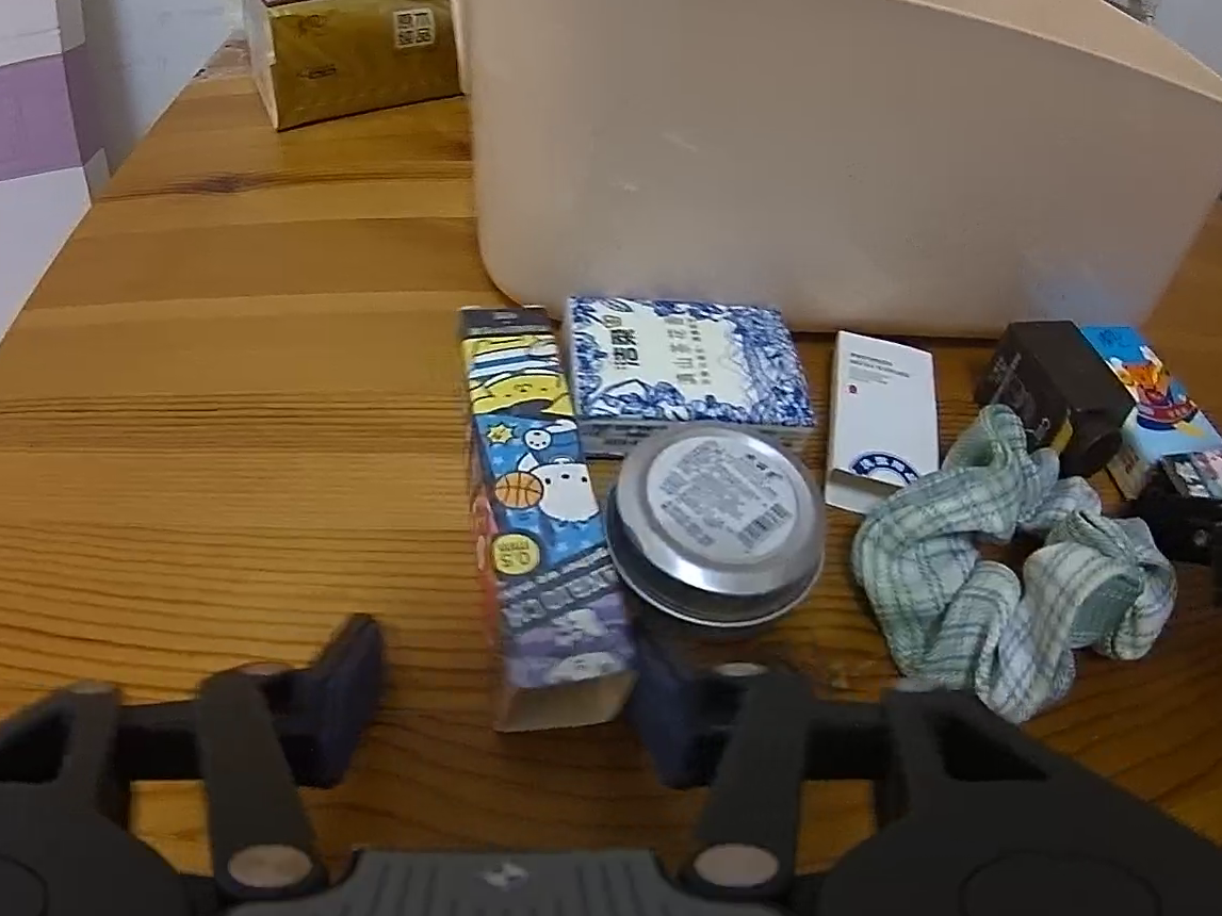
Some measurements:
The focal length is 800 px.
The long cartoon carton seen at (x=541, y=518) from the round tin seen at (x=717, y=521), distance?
roughly 3.9 cm
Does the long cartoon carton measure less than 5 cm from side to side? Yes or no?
yes
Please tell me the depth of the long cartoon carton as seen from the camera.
roughly 16.3 cm
